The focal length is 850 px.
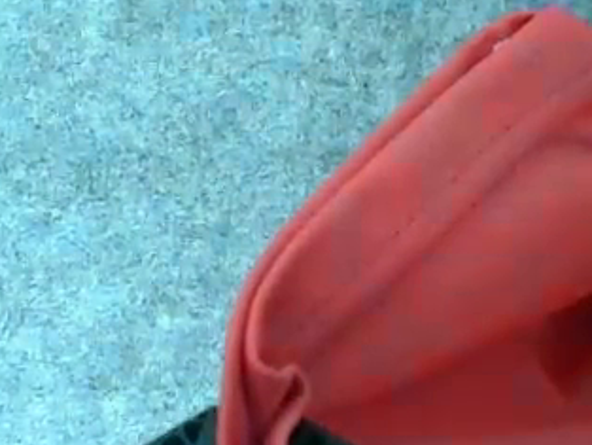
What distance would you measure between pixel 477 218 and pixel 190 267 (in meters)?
0.098

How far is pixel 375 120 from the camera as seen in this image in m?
0.218

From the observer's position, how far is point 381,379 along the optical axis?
0.501 ft

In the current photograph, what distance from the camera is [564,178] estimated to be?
15.3cm

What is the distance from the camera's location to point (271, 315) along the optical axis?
0.450ft

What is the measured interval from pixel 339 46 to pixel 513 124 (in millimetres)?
78

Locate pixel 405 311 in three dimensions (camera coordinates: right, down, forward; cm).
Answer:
(1.9, 1.6, 15.0)

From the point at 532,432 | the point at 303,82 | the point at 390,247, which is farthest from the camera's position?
the point at 303,82

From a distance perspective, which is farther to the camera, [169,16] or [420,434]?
[169,16]

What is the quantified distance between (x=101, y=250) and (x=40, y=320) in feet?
0.086

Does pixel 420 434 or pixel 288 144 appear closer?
pixel 420 434

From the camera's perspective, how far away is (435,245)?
0.148 metres

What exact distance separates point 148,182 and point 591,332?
4.67 inches

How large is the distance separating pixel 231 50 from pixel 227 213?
4.2cm

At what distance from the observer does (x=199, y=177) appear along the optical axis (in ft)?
0.743

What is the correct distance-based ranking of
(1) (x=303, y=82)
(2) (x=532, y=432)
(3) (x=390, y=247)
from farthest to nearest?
(1) (x=303, y=82) > (2) (x=532, y=432) > (3) (x=390, y=247)

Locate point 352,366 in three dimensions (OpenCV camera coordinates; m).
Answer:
(0.010, 0.025, 0.150)

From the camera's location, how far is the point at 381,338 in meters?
0.150

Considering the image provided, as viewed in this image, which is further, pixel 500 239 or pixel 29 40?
pixel 29 40

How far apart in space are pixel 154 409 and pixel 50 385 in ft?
0.100

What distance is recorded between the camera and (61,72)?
23.4cm

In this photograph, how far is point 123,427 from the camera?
228 mm

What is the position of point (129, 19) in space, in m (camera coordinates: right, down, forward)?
(-0.044, -0.053, 0.231)
